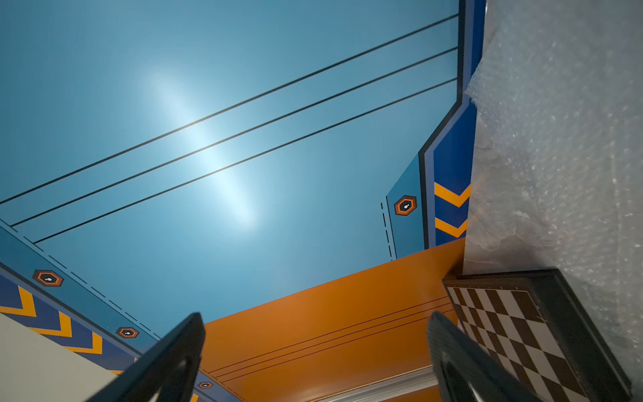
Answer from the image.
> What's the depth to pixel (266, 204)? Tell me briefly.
Pixel (266, 204) sits about 39.9 cm away.
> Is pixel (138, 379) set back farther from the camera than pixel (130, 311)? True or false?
False
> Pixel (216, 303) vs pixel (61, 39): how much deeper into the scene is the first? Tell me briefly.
27.2 cm farther.
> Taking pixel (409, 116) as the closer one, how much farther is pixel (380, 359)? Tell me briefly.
My estimate is 41.8 cm.
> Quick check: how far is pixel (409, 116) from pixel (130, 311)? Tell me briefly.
~67.5 cm
